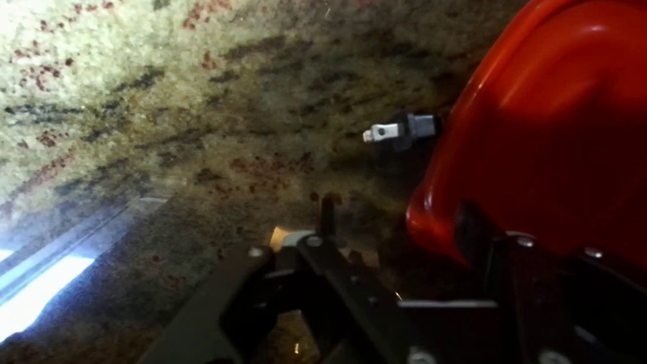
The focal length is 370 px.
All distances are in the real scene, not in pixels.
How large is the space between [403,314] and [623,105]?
17.3 centimetres

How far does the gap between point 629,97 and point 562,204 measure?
60mm

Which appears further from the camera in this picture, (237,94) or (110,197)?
(110,197)

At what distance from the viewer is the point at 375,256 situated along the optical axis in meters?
0.230

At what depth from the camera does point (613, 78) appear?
175mm

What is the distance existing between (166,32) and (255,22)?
46 millimetres

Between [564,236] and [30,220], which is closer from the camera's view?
[564,236]

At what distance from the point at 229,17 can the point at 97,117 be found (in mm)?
93

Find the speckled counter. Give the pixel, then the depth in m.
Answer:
[202, 126], 0.205 m

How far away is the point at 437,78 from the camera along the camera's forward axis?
19.1 cm

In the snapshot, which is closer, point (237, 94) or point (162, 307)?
point (237, 94)

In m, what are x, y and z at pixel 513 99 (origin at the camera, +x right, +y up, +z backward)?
(0.089, 0.040, -0.176)

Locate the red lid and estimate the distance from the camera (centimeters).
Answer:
[556,126], 18.4 centimeters

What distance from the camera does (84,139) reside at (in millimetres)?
210

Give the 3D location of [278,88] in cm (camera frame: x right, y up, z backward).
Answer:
(-2.5, 5.0, -19.6)

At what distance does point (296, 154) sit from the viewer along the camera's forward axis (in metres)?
0.209

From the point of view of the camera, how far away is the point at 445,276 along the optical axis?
9.17 inches

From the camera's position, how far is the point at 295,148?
207 mm

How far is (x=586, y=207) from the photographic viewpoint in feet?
0.658
